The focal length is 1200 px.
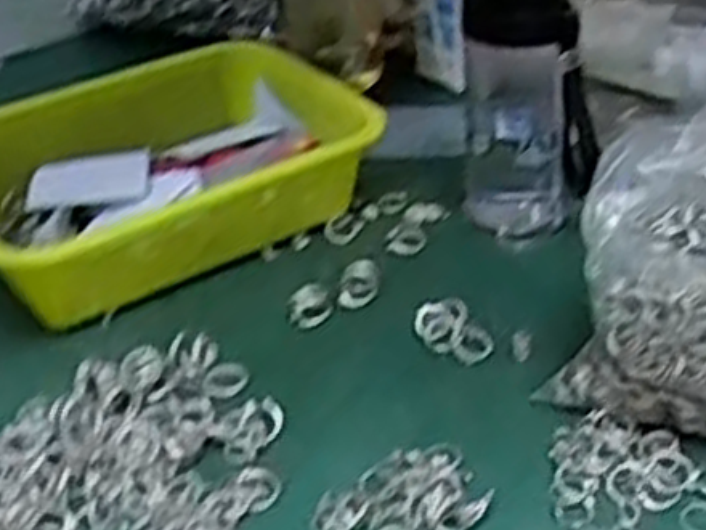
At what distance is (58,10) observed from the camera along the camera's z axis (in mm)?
1058

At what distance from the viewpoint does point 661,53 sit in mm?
865

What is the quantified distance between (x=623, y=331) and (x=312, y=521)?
17.8 centimetres

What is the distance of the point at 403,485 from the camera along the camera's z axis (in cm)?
59.2

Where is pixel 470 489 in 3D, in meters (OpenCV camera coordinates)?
(0.057, 0.109, 0.581)

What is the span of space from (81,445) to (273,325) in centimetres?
14.4

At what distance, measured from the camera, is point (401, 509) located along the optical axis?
57.8 centimetres

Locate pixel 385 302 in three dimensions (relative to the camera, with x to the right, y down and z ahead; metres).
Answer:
(0.020, 0.023, 0.725)

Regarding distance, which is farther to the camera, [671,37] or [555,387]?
[671,37]

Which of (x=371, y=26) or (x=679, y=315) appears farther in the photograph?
(x=371, y=26)

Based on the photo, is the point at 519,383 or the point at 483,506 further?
the point at 519,383

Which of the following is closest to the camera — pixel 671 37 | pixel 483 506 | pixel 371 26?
pixel 483 506

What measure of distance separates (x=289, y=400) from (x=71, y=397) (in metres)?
0.115

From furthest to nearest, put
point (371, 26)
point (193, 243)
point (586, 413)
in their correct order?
1. point (371, 26)
2. point (193, 243)
3. point (586, 413)

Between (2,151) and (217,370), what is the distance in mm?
234

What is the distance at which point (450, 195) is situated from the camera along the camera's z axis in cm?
81.4

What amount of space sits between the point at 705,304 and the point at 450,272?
0.212 metres

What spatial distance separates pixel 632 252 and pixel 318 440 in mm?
190

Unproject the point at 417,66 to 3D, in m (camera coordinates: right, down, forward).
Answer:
(0.054, -0.165, 0.995)

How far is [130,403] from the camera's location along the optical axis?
2.164ft

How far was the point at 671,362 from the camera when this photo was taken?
579mm

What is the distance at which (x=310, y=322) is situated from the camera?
2.358ft

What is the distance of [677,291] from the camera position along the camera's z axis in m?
0.568
